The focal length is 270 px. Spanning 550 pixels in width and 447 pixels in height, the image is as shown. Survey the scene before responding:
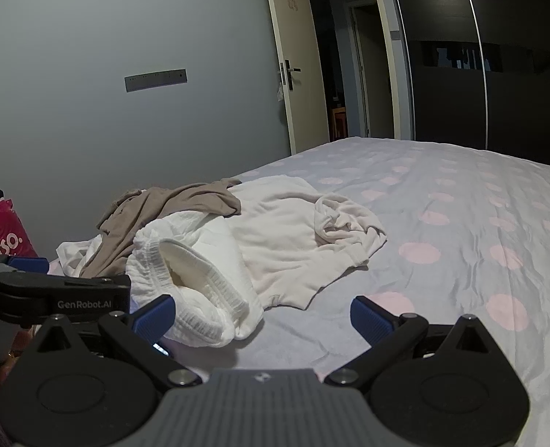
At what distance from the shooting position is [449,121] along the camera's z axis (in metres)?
1.870

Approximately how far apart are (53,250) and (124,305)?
1483 millimetres

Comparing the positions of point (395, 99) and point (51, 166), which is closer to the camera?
point (51, 166)

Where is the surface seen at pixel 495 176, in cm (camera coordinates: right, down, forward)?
(77.0, -17.1, 72.0)

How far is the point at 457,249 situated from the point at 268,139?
1844 millimetres

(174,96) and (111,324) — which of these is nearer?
(111,324)

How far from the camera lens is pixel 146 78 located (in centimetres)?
132.9

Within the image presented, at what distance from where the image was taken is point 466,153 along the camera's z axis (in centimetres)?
102.6

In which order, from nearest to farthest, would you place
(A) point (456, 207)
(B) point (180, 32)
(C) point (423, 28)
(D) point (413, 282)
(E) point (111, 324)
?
(E) point (111, 324) < (D) point (413, 282) < (A) point (456, 207) < (B) point (180, 32) < (C) point (423, 28)

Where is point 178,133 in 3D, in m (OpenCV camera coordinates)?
(-0.587, -0.552, 1.551)

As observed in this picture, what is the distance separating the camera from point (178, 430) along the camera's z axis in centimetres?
3.7

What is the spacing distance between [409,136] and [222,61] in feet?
5.385

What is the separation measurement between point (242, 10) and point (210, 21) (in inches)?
13.52

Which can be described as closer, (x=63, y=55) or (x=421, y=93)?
(x=63, y=55)

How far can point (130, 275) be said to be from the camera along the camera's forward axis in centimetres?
26.4

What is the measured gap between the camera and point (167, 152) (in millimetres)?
1531

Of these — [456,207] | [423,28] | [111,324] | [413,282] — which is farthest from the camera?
[423,28]

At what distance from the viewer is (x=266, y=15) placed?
70.79 inches

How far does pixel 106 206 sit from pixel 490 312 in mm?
1637

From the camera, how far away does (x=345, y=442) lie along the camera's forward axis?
3.6 centimetres

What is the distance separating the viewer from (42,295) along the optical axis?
105mm

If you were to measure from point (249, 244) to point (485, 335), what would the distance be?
0.362 m

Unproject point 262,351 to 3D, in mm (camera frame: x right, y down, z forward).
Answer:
(-13, 137, 273)
